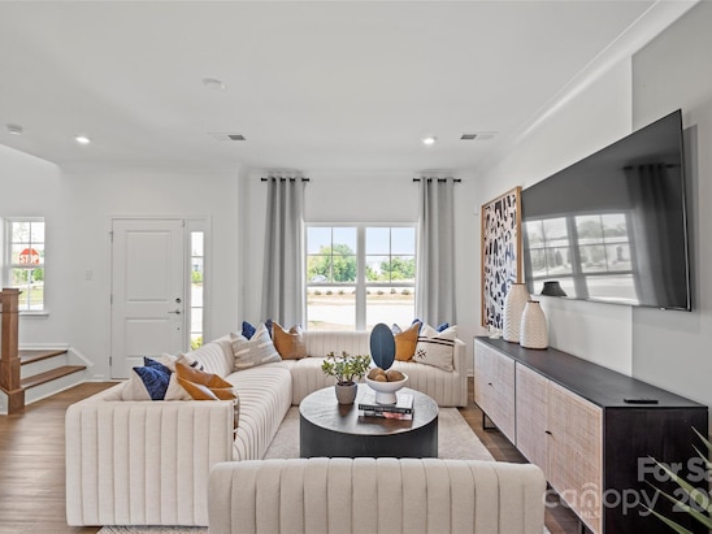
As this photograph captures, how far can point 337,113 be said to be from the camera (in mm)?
3304

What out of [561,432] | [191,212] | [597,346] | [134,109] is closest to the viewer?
[561,432]

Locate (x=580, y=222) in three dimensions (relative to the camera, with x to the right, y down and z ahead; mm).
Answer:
(1445, -286, 2616)

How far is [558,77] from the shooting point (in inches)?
105

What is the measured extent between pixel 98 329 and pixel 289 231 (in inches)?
105

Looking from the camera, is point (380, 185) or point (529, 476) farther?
point (380, 185)

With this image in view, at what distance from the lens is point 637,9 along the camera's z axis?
196cm

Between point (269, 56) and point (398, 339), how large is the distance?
2934mm

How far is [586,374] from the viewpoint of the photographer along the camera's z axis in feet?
7.65

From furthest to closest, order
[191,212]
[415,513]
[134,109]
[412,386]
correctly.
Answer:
[191,212] → [412,386] → [134,109] → [415,513]

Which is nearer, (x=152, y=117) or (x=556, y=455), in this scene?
(x=556, y=455)

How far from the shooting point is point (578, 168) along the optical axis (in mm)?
2647

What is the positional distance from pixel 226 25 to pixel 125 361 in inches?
173

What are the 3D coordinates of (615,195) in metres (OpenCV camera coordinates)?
(1.43, -0.40, 2.24)

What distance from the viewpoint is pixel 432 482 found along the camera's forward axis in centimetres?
114

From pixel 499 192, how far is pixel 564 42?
89.9 inches

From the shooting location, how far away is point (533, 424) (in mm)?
2460

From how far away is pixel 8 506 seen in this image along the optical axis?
2.37 metres

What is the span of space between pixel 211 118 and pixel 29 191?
11.6 feet

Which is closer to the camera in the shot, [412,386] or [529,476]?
[529,476]

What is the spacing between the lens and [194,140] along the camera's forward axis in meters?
4.06

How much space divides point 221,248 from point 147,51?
285 centimetres

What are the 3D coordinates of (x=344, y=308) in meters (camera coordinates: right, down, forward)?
(-0.15, 0.54, 5.33)
